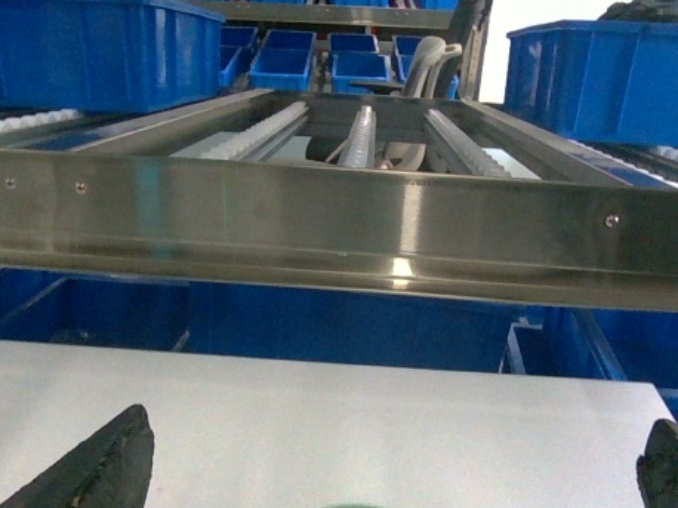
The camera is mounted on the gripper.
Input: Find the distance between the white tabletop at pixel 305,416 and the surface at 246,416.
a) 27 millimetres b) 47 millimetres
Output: b
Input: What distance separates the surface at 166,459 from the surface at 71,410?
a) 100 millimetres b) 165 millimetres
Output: a
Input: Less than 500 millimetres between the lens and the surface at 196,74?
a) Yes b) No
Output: b
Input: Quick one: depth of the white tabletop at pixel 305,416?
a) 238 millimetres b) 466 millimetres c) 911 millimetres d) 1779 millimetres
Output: b
